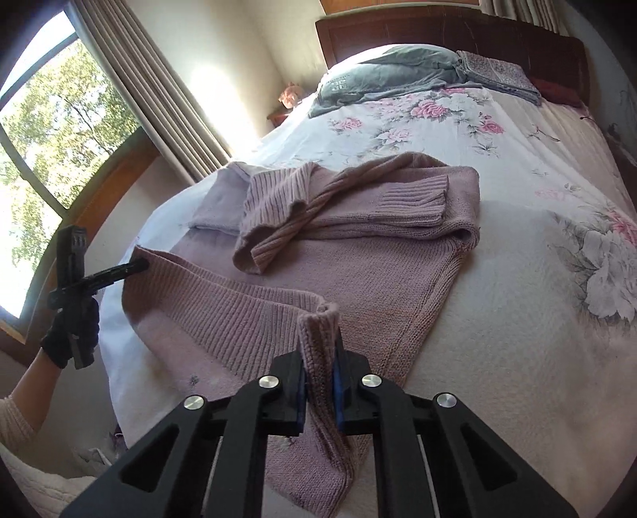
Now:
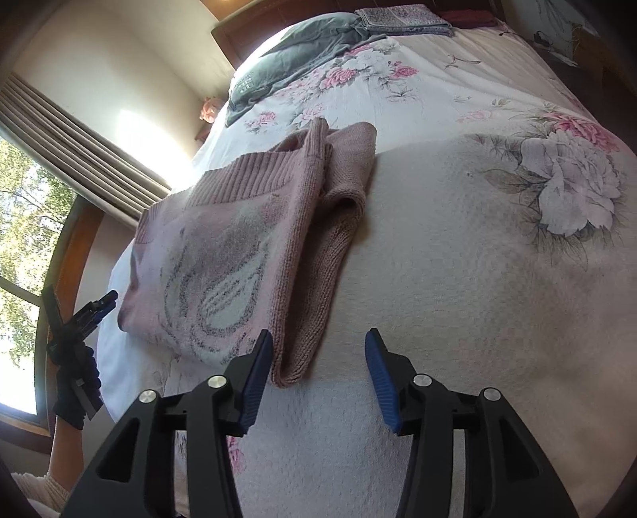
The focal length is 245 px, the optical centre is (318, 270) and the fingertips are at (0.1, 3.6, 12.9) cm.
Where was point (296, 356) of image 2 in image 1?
[400, 354]
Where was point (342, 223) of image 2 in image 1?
[457, 250]
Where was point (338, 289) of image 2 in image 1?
[446, 305]
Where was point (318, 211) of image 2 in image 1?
[439, 233]
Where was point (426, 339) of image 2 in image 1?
[509, 361]
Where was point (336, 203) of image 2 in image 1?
[453, 232]
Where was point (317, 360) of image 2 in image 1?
[417, 361]
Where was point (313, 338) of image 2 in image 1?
[420, 340]
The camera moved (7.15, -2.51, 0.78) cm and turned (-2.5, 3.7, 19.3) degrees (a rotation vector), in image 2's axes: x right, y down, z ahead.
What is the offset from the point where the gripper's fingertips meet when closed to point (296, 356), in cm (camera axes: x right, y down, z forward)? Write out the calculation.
Same point in image 1: (400, 354)
Lens distortion: too large to triangulate
Depth ≈ 13.6 cm
Right of the camera ≈ -1.3 cm
Down from the camera ≈ 5.0 cm
From the fingertips = (right, down, depth) − fingertips = (-1.3, 5.0, 13.6) − (0.1, 3.6, 12.9) = (-1.4, 1.4, 0.7) cm
If I closed now, would that point be between the fingertips? maybe
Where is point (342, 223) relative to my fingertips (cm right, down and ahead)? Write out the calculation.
Same point in image 1: (457, 250)
Lens distortion: too large to triangulate
Depth ≈ 17.4 cm
Right of the camera = (x − centre x) × depth / focal length = (342 − 318) × 17.4 / 245 = 1.7 cm
Down from the camera = (y − centre y) × depth / focal length = (223 − 270) × 17.4 / 245 = -3.3 cm
From the fingertips = (right, down, depth) − fingertips = (1.7, -3.3, 17.4) − (0.1, 3.6, 12.9) = (1.6, -6.9, 4.5) cm
If I closed now, would that point be between the fingertips? no
